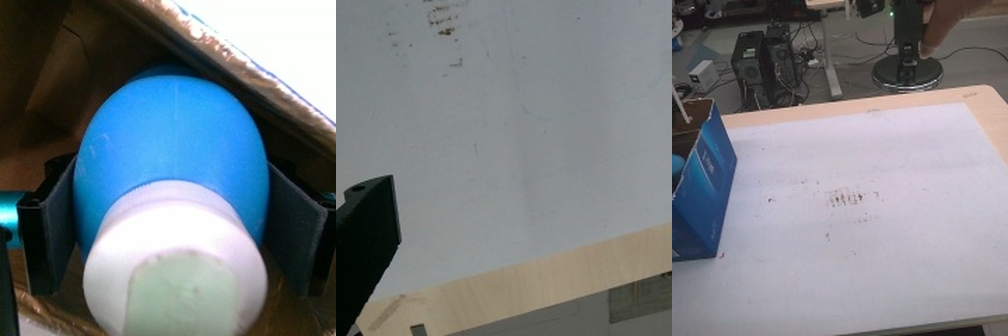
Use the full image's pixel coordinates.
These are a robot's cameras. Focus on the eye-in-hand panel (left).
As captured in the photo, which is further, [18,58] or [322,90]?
[322,90]

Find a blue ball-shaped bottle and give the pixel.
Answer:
(172, 154)

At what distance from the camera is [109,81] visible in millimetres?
224

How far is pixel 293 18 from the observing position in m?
0.22

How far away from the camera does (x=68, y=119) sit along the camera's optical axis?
0.23 metres

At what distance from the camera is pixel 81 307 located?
10.4 cm

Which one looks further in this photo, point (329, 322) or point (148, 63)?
point (148, 63)

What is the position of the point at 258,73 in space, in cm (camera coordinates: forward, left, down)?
(6.8, -2.0, -2.1)

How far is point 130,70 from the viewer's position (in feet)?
0.73

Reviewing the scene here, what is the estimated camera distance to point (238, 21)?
21.7 cm

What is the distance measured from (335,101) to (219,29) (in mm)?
105

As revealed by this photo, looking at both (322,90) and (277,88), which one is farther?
(322,90)

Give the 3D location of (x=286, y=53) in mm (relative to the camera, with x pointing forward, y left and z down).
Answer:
(227, -85, -82)

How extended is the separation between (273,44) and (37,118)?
18.2cm

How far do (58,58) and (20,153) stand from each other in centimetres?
8.6

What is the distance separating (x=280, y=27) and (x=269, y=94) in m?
0.18

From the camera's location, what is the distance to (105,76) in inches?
8.78

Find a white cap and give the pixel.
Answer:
(175, 269)

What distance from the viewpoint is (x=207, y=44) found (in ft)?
0.22
